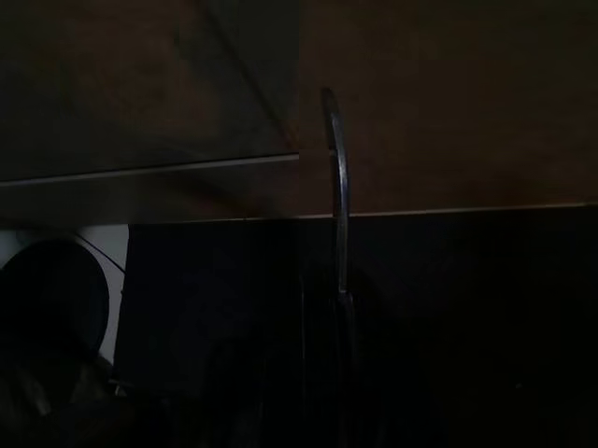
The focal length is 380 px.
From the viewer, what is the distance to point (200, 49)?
0.698 ft

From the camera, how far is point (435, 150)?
35.2 cm

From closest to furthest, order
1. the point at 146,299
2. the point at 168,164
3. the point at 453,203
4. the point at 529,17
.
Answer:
the point at 529,17
the point at 168,164
the point at 453,203
the point at 146,299

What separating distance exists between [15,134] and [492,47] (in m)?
0.36

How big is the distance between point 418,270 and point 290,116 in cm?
40.1

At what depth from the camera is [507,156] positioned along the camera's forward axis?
0.37m

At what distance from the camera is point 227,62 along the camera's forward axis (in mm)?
223

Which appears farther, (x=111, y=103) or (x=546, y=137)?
(x=546, y=137)

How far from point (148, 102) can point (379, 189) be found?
30.9 centimetres

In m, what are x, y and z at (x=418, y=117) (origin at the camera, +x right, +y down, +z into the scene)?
(0.091, -0.077, 0.287)

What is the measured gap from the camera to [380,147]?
346 millimetres

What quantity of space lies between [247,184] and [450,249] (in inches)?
13.42

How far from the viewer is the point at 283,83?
0.800ft

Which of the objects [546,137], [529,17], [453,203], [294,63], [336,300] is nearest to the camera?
[336,300]

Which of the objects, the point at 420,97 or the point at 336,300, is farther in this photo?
the point at 420,97

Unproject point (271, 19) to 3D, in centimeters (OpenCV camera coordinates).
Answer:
(-1.3, -10.0, 19.0)

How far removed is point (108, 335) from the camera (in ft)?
2.47

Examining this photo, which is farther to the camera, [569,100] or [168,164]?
[168,164]

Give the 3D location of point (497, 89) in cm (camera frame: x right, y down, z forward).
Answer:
(13.1, -8.5, 24.8)

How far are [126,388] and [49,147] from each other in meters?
0.52

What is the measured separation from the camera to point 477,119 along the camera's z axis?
0.953 feet

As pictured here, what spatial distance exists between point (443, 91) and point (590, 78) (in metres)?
0.09

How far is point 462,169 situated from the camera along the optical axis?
1.328 feet
